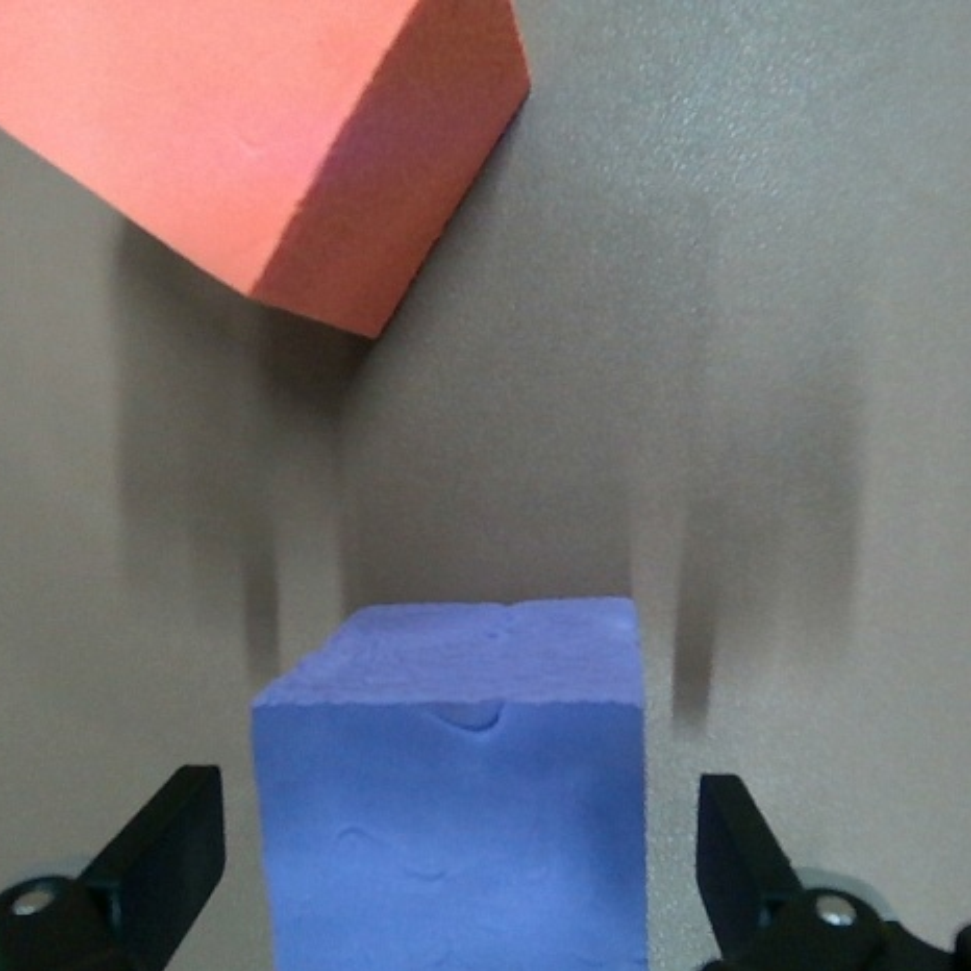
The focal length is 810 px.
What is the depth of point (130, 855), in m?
0.119
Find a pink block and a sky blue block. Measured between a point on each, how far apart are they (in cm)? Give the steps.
Pink block: at (301, 144), depth ≈ 10.6 cm
Sky blue block: at (453, 759), depth ≈ 11.8 cm
Difference across the image ≈ 8.7 cm
Depth difference = 11.8 - 10.6 = 1.2 cm
Straight-line distance = sqrt(difference across the image^2 + depth difference^2) = sqrt(8.7^2 + 1.2^2) = 8.8 cm
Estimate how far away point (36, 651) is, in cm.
18.9
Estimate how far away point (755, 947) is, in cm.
9.6
